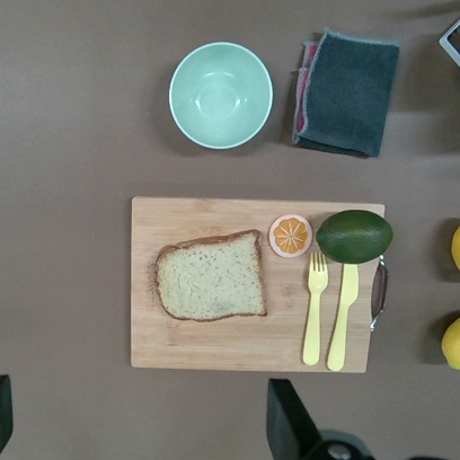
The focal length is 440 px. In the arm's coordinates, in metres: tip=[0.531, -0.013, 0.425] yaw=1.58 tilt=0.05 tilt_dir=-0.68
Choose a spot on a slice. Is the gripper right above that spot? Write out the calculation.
Slice: at (208, 280)
Spot straight below the gripper: (169, 228)
Error right in the picture ≈ 0.049 m
Error up in the picture ≈ -0.065 m
Picture right, in the arm's axes = (cos(yaw), sin(yaw)) = (cos(1.58), sin(1.58)) = (-0.009, 1.000)
Picture up, in the arm's axes = (-sin(yaw), cos(yaw)) = (-1.000, -0.009)
Move = error right × picture right + error up × picture up = 0.049 × (-0.009, 1.000) + (-0.065) × (-1.000, -0.009) = (0.065, 0.050) m
Target = tip + move = (0.531, -0.013) + (0.065, 0.050) = (0.596, 0.037) m
Length of the move = √(0.065² + 0.050²) = 0.082 m
Lined up (within 0.02 m)? 0.082 ≥ 0.02, so no
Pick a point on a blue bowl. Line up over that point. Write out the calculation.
Blue bowl: at (220, 88)
Spot straight below the gripper: (169, 228)
Error right in the picture ≈ 0.064 m
Error up in the picture ≈ 0.175 m
Picture right, in the arm's axes = (cos(yaw), sin(yaw)) = (cos(1.58), sin(1.58)) = (-0.009, 1.000)
Picture up, in the arm's axes = (-sin(yaw), cos(yaw)) = (-1.000, -0.009)
Move = error right × picture right + error up × picture up = 0.064 × (-0.009, 1.000) + 0.175 × (-1.000, -0.009) = (-0.176, 0.062) m
Target = tip + move = (0.531, -0.013) + (-0.176, 0.062) = (0.355, 0.049) m
Length of the move = √((-0.176)² + 0.062²) = 0.187 m
Already lined up (within 0.02 m)? 0.187 ≥ 0.02, so no
